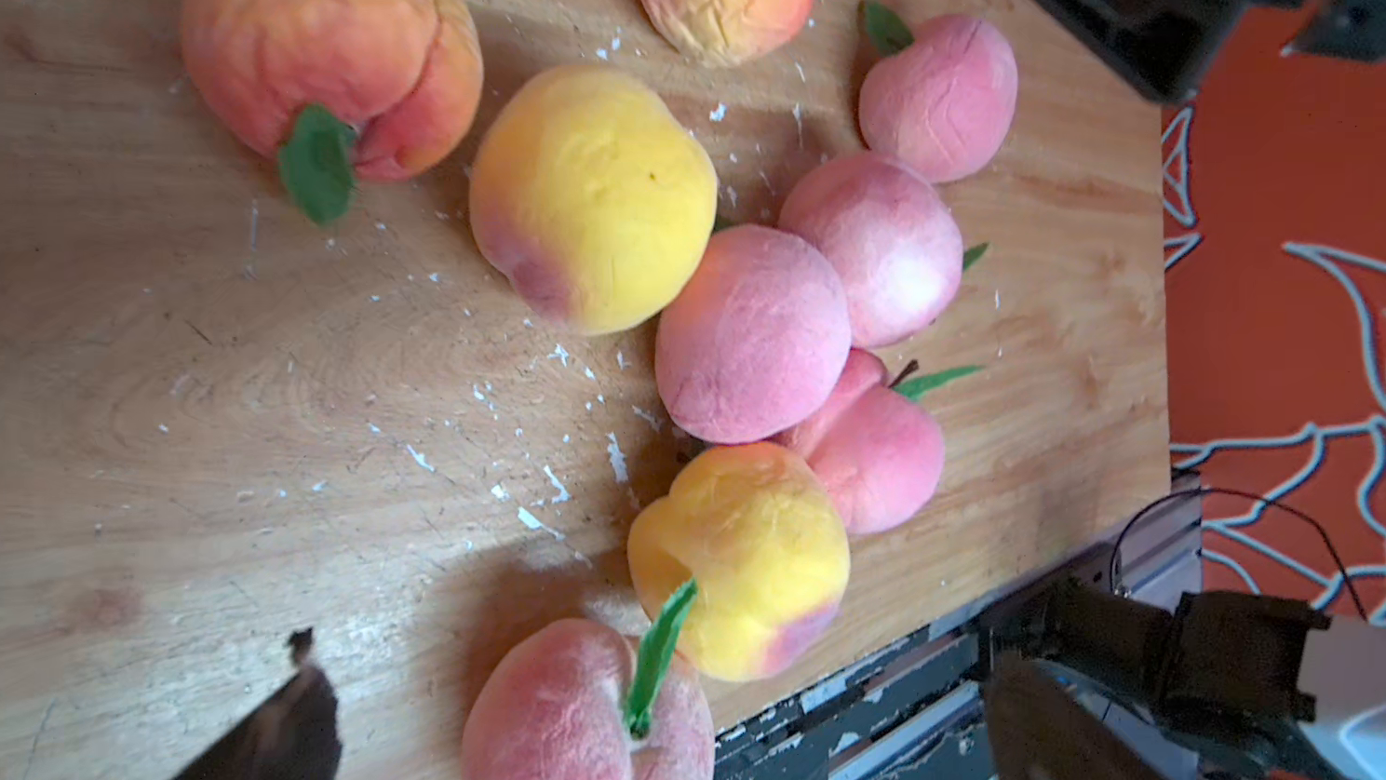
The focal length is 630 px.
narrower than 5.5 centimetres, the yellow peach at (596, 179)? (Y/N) N
